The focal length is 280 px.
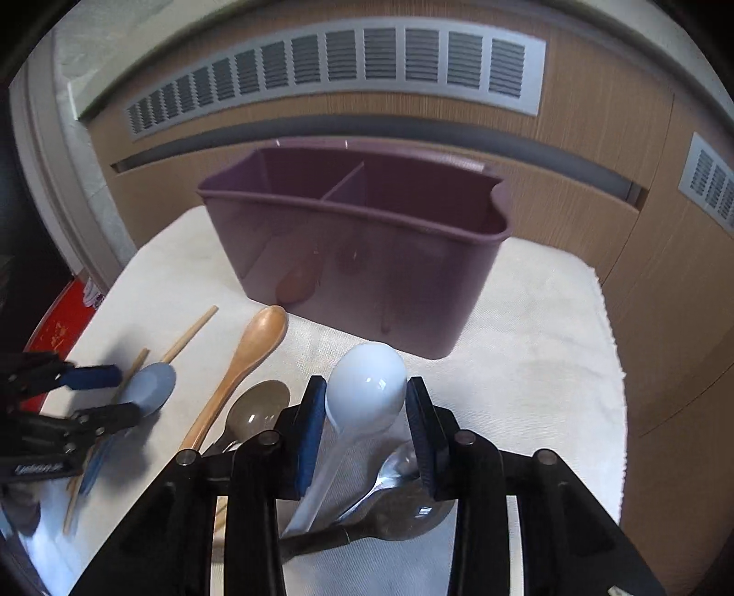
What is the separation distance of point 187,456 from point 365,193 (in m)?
0.18

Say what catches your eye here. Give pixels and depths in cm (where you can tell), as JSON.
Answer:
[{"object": "dark spoon", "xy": [413, 509]}, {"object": "brown translucent spoon", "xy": [257, 413], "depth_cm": 14.9}, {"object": "white spoon", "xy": [367, 394], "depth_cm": 11.8}, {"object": "purple two-compartment caddy", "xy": [349, 211], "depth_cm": 11.9}, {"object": "blue spoon", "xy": [154, 385], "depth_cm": 15.9}, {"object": "wooden spoon", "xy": [248, 362], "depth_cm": 17.6}]

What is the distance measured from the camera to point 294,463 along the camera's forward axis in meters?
0.07

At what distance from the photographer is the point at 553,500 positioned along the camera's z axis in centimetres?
4.8

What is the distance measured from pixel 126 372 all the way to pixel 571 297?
396 mm

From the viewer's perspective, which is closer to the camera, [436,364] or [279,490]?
[279,490]

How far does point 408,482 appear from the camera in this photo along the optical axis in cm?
11.1

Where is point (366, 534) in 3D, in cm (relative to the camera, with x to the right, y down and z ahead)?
(0.0, 10.2, 9.9)

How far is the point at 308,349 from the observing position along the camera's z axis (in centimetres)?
18.9

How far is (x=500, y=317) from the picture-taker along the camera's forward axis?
0.20 meters

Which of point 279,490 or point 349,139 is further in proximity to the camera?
point 349,139

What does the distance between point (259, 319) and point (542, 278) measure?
237 mm

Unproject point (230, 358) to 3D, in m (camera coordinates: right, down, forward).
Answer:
(-0.098, 0.035, 0.185)

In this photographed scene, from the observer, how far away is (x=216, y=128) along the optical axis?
25.8 centimetres

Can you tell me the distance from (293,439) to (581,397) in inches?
7.20

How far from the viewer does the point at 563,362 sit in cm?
16.5

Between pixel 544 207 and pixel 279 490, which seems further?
pixel 544 207

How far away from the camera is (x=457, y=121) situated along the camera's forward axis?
202 mm
